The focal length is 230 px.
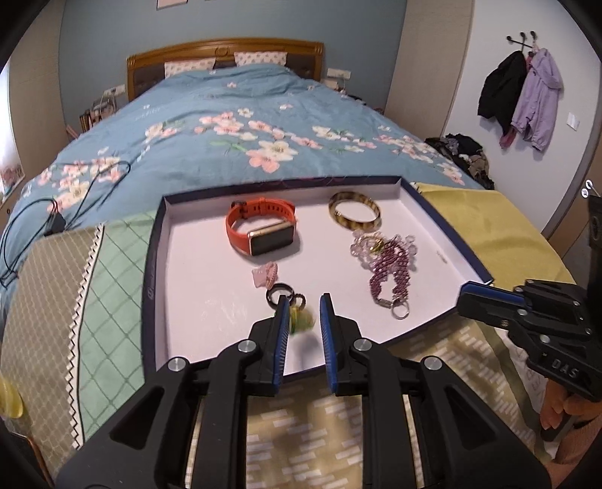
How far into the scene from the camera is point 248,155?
17.59 inches

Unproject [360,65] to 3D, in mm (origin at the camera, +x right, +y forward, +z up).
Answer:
(594, 1845, 1842)

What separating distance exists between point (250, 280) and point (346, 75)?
2.500 metres

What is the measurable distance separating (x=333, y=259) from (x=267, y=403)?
136 millimetres

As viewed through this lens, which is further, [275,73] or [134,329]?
[275,73]

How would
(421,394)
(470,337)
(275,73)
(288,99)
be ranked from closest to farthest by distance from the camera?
1. (421,394)
2. (470,337)
3. (288,99)
4. (275,73)

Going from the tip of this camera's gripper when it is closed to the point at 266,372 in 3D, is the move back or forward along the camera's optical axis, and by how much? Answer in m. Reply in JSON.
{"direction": "back", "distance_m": 0.060}

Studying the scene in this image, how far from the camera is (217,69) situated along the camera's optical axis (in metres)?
1.432

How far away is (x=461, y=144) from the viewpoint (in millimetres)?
1286

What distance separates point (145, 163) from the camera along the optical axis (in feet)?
1.332

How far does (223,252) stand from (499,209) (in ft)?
1.676

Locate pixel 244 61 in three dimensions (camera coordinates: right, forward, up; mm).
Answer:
(-480, 1417, 1478)

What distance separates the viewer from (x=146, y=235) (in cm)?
20.4

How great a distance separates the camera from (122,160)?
52.9 cm

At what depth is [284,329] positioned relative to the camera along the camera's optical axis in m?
0.096

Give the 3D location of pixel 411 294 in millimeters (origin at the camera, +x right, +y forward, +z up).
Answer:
(100, 193, -48)

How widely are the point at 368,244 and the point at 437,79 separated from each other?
2.224 meters

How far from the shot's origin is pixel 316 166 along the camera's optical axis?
0.487m

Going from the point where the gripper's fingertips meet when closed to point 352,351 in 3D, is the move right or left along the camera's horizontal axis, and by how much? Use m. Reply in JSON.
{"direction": "right", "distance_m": 0.018}

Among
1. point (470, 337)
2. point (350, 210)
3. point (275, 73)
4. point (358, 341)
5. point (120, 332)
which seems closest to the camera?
point (358, 341)

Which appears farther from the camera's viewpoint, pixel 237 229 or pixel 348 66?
pixel 348 66

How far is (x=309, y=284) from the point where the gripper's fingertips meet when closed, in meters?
0.060

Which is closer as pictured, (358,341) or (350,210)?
(358,341)

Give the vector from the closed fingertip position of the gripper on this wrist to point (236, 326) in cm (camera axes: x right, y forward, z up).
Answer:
(-4.9, 2.5, -2.6)

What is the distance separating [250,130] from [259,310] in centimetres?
55.4

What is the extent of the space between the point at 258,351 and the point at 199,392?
2.8 cm

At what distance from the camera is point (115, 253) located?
0.179m
